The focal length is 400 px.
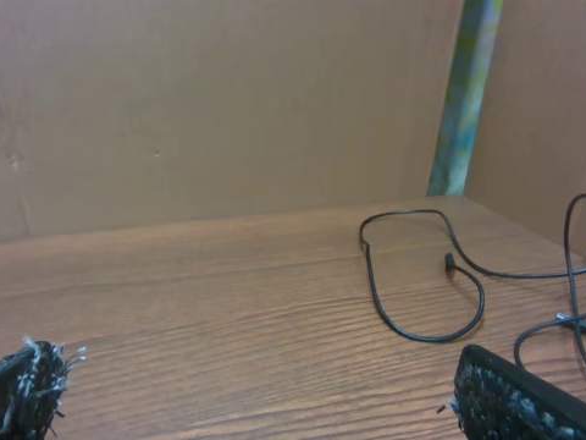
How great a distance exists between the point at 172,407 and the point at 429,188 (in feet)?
1.958

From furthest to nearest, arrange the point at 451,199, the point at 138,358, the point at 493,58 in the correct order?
the point at 451,199 > the point at 493,58 > the point at 138,358

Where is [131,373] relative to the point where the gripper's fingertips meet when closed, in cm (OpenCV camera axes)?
(-13.4, 9.9, 24.0)

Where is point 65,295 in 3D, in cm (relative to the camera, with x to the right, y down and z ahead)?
(-26.0, 8.6, 43.3)

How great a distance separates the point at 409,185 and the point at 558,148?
0.228 metres

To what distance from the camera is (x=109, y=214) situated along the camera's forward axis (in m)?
0.585

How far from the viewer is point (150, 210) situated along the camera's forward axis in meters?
0.603

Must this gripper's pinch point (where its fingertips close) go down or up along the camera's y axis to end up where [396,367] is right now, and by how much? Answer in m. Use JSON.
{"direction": "down", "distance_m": 0.095}

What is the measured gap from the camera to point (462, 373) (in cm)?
9.6

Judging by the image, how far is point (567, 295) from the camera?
470mm

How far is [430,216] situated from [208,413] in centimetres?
48.8

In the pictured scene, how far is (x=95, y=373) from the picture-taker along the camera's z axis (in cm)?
33.1

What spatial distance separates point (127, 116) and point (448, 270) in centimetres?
47.6

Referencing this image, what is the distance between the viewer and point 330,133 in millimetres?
644

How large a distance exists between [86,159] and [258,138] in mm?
254

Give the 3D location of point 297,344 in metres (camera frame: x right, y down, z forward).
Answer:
(0.003, 0.118, 0.378)

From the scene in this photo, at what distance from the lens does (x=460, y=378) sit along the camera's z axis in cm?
9.7

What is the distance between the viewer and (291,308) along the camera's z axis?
42.8 cm

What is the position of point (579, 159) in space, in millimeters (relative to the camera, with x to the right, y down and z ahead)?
(378, -80, 548)

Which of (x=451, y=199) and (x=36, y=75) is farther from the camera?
(x=451, y=199)

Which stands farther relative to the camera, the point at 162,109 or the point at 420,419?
the point at 162,109

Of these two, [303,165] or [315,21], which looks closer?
[315,21]

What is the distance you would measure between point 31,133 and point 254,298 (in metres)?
0.380

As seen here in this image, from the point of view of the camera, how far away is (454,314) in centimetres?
42.8

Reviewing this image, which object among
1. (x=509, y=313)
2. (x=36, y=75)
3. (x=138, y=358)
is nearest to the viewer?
(x=138, y=358)

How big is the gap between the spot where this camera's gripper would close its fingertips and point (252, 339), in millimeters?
299

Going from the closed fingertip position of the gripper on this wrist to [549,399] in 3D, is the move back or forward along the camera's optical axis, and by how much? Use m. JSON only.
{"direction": "back", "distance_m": 0.024}
